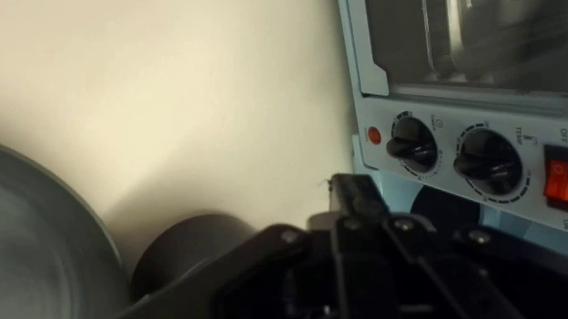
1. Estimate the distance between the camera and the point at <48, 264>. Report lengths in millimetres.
Approximately 285 mm.
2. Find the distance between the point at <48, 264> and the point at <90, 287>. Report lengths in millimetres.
Approximately 30 mm.
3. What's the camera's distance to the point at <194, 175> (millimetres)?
Approximately 328 mm.
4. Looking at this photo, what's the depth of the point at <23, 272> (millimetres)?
Approximately 280 mm.
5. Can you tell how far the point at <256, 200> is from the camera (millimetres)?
Approximately 356 mm.
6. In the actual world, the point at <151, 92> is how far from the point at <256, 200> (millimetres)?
Approximately 116 mm.
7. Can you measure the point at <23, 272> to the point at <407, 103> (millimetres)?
Approximately 266 mm.
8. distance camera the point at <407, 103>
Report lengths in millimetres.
Approximately 302 mm.
